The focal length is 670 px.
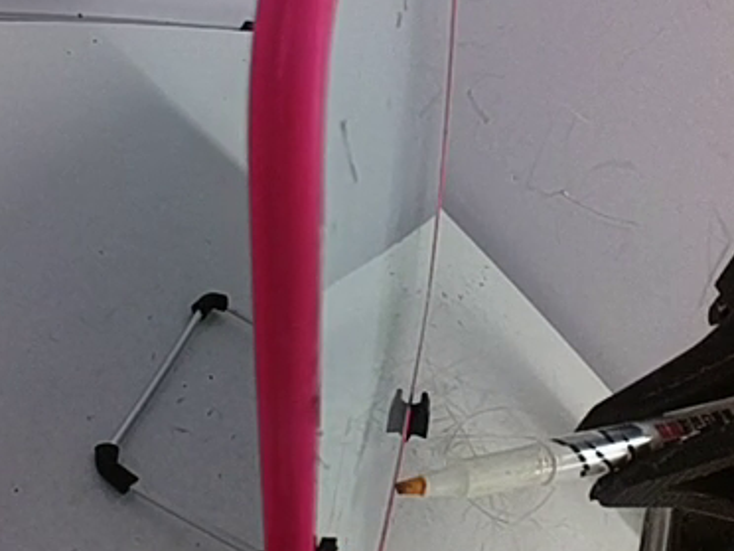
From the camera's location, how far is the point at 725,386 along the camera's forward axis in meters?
0.153

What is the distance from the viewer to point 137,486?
11.67 inches

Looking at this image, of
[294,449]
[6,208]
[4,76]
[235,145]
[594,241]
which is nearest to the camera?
[294,449]

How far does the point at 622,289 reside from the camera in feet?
2.418

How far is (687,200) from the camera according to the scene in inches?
27.05

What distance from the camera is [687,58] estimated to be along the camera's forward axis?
2.141 feet

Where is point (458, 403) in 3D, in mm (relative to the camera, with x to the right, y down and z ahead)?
(73, 101, 524)

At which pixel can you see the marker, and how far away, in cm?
[521,471], 13.0 cm

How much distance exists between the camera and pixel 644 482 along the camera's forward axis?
14.1 centimetres

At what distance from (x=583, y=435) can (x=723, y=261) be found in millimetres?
646

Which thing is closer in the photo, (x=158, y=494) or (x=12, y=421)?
(x=12, y=421)

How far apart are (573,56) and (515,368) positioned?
0.352 m

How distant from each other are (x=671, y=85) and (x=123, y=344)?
616 millimetres

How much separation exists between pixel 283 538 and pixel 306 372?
0.025 m

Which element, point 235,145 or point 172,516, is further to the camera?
point 235,145

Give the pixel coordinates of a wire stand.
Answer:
(158, 411)

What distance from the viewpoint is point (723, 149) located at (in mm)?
658

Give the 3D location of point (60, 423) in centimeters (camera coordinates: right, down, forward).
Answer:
(-14.4, 7.2, 29.1)

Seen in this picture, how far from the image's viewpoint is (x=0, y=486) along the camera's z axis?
0.817ft
